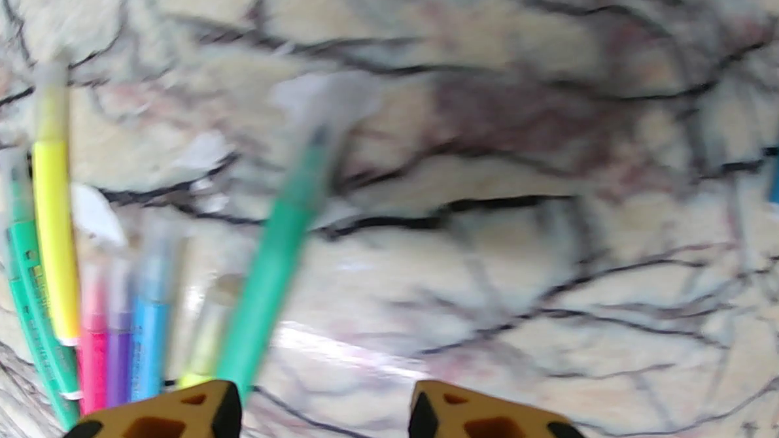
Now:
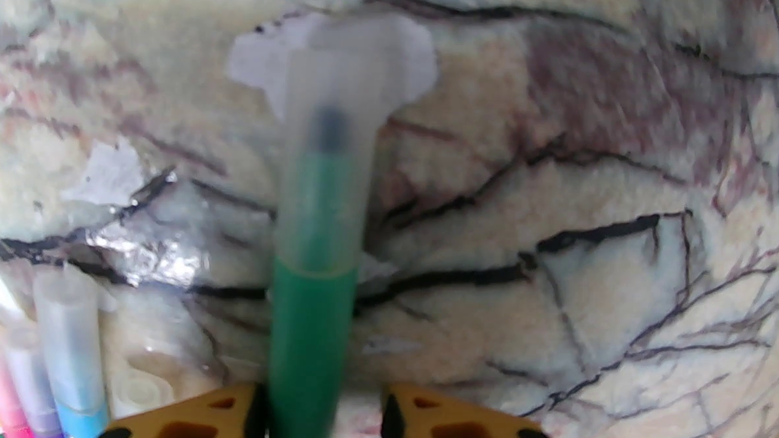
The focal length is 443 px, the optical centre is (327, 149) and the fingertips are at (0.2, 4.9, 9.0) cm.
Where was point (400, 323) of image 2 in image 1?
[361, 250]
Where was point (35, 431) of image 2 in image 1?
[112, 329]
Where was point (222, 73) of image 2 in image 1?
[269, 100]
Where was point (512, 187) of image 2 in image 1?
[427, 167]
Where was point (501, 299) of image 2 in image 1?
[425, 240]
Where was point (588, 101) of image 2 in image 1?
[477, 117]
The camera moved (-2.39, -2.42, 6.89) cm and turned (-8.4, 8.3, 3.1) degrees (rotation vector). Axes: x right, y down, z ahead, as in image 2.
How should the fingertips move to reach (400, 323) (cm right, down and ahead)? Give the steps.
Same point in image 1: (361, 250)
Lens distortion: small
Without the rotation = (361, 250) rotated by (8.4, -8.3, -3.1) degrees = (300, 183)
Parallax in y = 183 - 323 = -140 px
Pixels from centre = 183 - 149 = 34 px
Depth = (focal length · move down - pixels from centre · move ahead) / parallax = (443 · (-2.42) - 34 · 6.89) / (-140) = (-1072.06 - 234.26) / (-140) = -1306.32 / (-140) = 9.3 cm
Right of the camera ≈ 1.7 cm
Down from the camera ≈ 3.9 cm
From the fingertips = (right, down, depth) - fingertips = (1.7, 3.9, 9.3) - (0.2, 4.9, 9.0) = (1.5, -1.0, 0.3) cm
Would closing now pinch that exact spot? maybe
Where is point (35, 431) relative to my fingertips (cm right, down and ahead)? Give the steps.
Same point in image 1: (112, 329)
Lens distortion: too large to triangulate
Estimated depth ≈ 8.6 cm
Right of the camera ≈ -8.8 cm
Down from the camera ≈ 8.5 cm
From the fingertips = (right, down, depth) - fingertips = (-8.8, 8.5, 8.6) - (0.2, 4.9, 9.0) = (-9.0, 3.6, -0.4) cm
Would closing now pinch that exact spot? no
